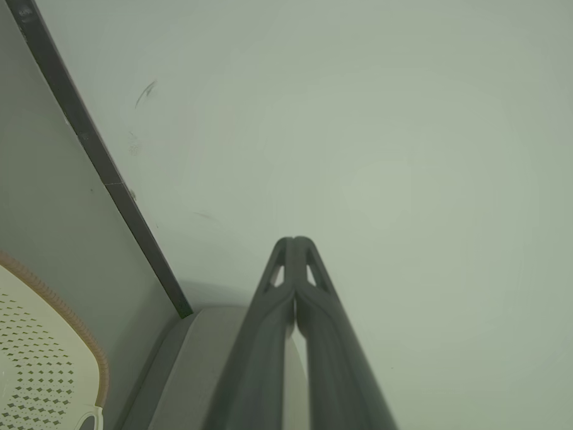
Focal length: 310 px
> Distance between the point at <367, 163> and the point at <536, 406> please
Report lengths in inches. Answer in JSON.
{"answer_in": 36.7}
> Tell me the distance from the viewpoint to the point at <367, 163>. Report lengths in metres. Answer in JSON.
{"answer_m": 0.533}
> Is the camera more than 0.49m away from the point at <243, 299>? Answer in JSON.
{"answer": true}
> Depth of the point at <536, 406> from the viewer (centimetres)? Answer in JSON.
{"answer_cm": 85.4}
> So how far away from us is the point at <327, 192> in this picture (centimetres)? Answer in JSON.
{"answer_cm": 57.9}
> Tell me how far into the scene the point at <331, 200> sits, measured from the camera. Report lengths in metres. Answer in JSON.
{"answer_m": 0.585}
